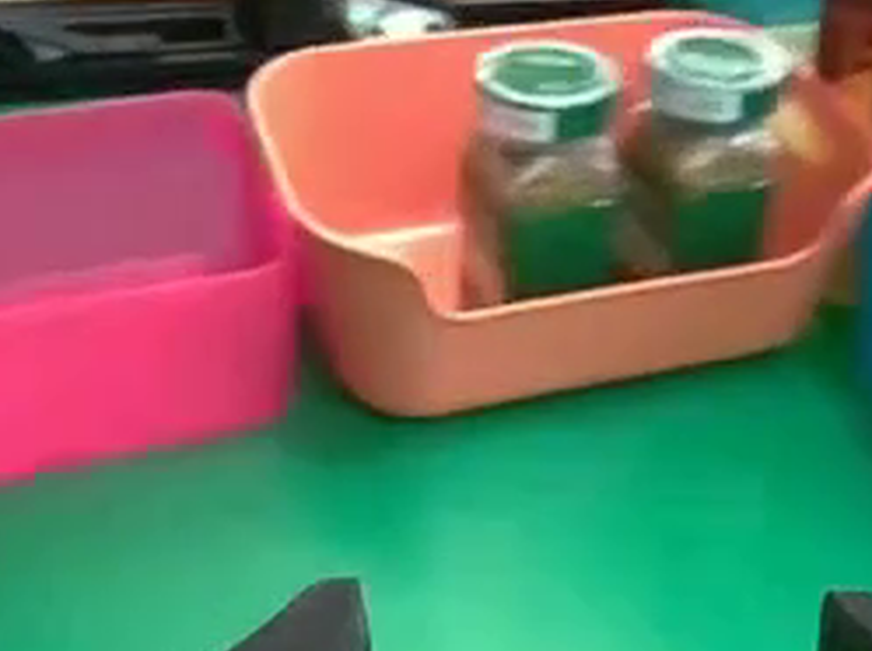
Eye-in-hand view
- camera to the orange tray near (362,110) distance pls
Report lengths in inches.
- 17.3 inches
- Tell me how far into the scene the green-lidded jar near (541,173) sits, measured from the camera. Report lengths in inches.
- 13.7 inches
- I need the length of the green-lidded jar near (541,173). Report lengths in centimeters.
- 7.8 centimeters
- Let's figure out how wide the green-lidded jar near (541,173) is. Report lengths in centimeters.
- 5.0 centimeters
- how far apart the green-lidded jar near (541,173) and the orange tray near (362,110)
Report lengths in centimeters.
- 12.0 centimeters
